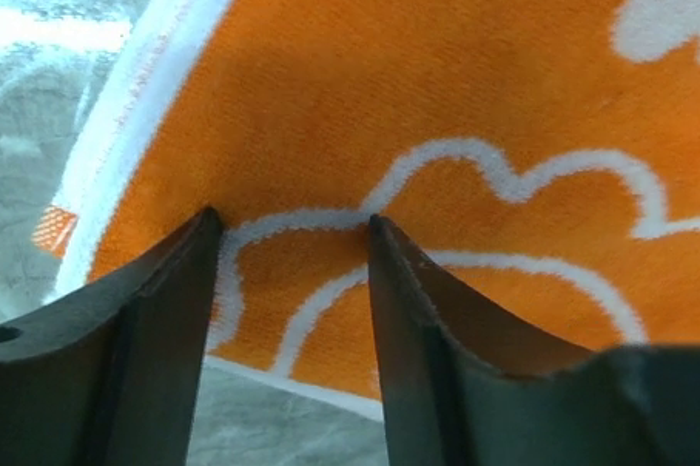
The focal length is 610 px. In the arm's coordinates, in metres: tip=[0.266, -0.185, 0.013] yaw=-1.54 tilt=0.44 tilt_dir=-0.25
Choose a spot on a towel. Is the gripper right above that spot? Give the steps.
Towel: pixel (497, 16)
Going straight down, the gripper lands at: (291, 226)
Offset right in the image ≈ 0.044 m
Offset up in the image ≈ 0.053 m
Image right, in the arm's axes = (cos(yaw), sin(yaw)) = (cos(-1.54), sin(-1.54)) = (0.031, -1.000)
Image up, in the arm's axes = (-sin(yaw), cos(yaw)) = (1.000, 0.031)
Move = offset right * image right + offset up * image up = 0.044 * (0.031, -1.000) + 0.053 * (1.000, 0.031) = (0.054, -0.042) m
Goal = tip + move = (0.266, -0.185) + (0.054, -0.042) = (0.320, -0.227) m
Distance to move = sqrt(0.054^2 + (-0.042)^2) = 0.068 m
Lined up (within 0.02 m)? 0.068 >= 0.02, so no
